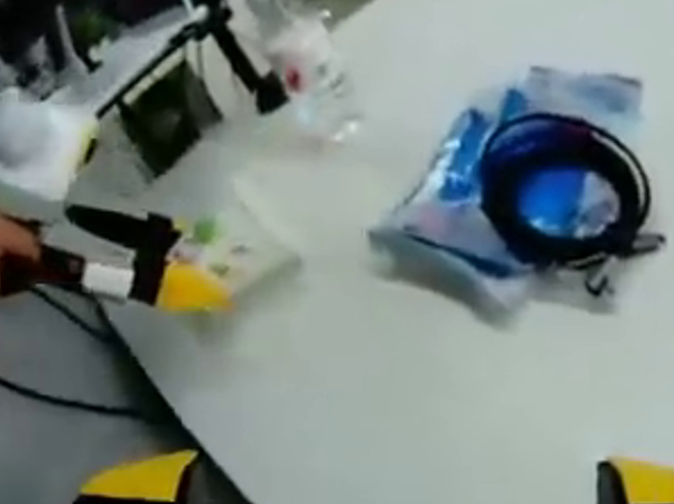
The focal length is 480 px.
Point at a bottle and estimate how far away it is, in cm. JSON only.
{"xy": [300, 51], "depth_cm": 39.6}
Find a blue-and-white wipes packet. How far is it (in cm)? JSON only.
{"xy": [441, 244], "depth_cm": 27.9}
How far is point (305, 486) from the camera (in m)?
0.230
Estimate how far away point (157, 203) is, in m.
0.552
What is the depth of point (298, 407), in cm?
27.0
